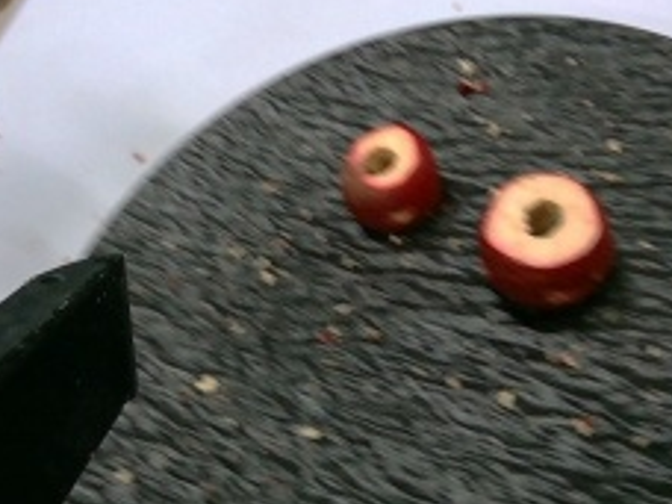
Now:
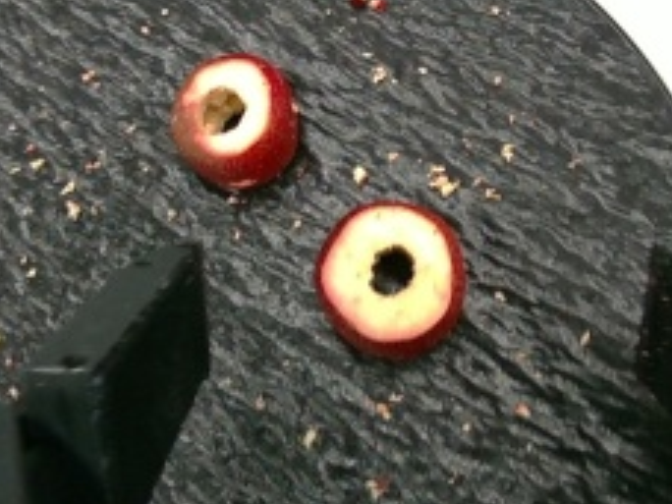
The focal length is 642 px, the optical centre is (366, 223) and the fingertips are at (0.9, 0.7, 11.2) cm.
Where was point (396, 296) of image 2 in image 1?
[551, 236]
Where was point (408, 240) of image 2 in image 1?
[550, 193]
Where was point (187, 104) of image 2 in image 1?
[352, 162]
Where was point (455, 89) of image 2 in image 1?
[559, 124]
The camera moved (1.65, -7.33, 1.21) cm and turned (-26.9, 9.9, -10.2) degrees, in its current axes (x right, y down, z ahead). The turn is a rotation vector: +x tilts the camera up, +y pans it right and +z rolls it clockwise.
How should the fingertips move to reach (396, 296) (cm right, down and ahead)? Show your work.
Match in image 1: (551, 236)
Lens distortion: small
Corrected for the turn = (551, 236) rotated by (26.9, -9.9, 10.2) degrees = (469, -54)
Disparity in y = -54 − 296 = -350 px
Pixels from centre = -54 − 223 = -277 px
Depth = (focal length × move down − pixels from centre × move ahead) / disparity = (642 × (-7.33) − (-277) × 1.21) / (-350) = (-4705.86 − (-335.17)) / (-350) = -4370.69 / (-350) = 12.5 cm
Right of the camera = (x − centre x) × depth / focal length = (396 − 366) × 12.5 / 642 = 0.6 cm
Down from the camera = (y − centre y) × depth / focal length = (296 − 223) × 12.5 / 642 = 1.4 cm
Offset = (right, down, depth) − fingertips = (0.6, 1.4, 12.5) − (0.9, 0.7, 11.2) = (-0.3, 0.7, 1.3) cm
Between the fingers? maybe
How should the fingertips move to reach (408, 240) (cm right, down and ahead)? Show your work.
Match in image 1: (550, 193)
Lens distortion: small
Corrected for the turn = (550, 193) rotated by (26.9, -9.9, 10.2) degrees = (481, -104)
Disparity in y = -104 − 240 = -344 px
Pixels from centre = -104 − 223 = -327 px
Depth = (focal length × move down − pixels from centre × move ahead) / disparity = (642 × (-7.33) − (-327) × 1.21) / (-344) = (-4705.86 − (-395.67)) / (-344) = -4310.19 / (-344) = 12.5 cm
Right of the camera = (x − centre x) × depth / focal length = (408 − 366) × 12.5 / 642 = 0.8 cm
Down from the camera = (y − centre y) × depth / focal length = (240 − 223) × 12.5 / 642 = 0.3 cm
Offset = (right, down, depth) − fingertips = (0.8, 0.3, 12.5) − (0.9, 0.7, 11.2) = (-0.1, -0.4, 1.3) cm
Between the fingers? maybe
